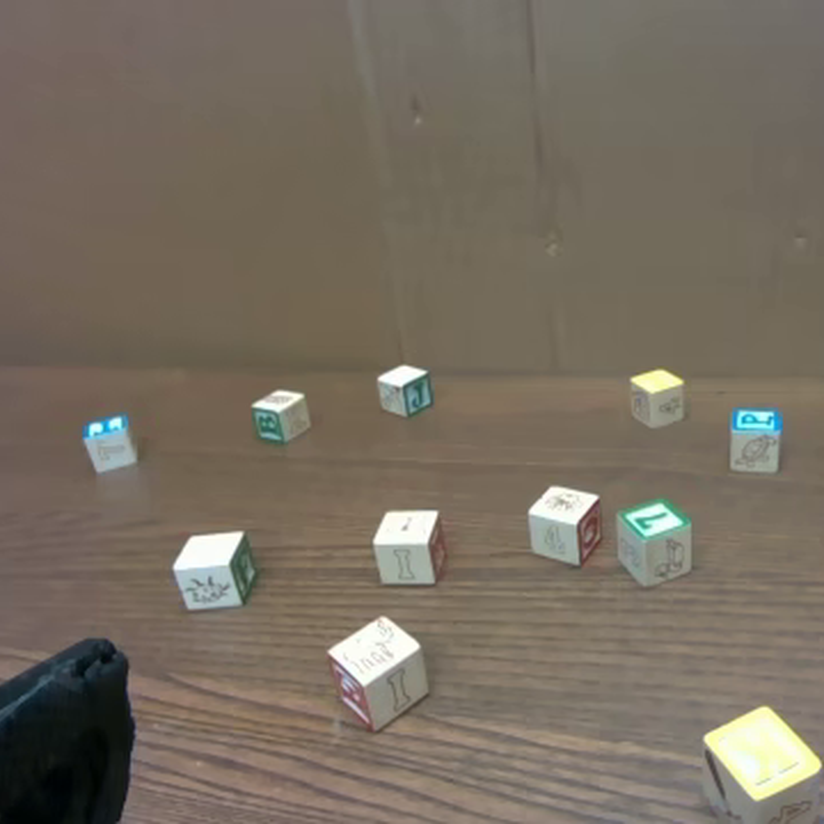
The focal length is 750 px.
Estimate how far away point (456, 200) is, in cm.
59.6
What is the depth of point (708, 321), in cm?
58.1
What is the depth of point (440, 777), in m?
0.293
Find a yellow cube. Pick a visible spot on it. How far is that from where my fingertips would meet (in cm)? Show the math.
Where the fingertips would meet: pixel (518, 681), depth: about 9.5 cm
Yellow cube: pixel (763, 765), depth: about 25.1 cm
Forward = object depth - fingertip depth = 25.1 - 9.5 = 15.6 cm
Right of the fingertips: about 8.3 cm
Down from the fingertips: about 8.7 cm
Distance = sqrt(forward^2 + right^2 + down^2) = sqrt(15.6^2 + 8.3^2 + 8.7^2) = 19.7 cm
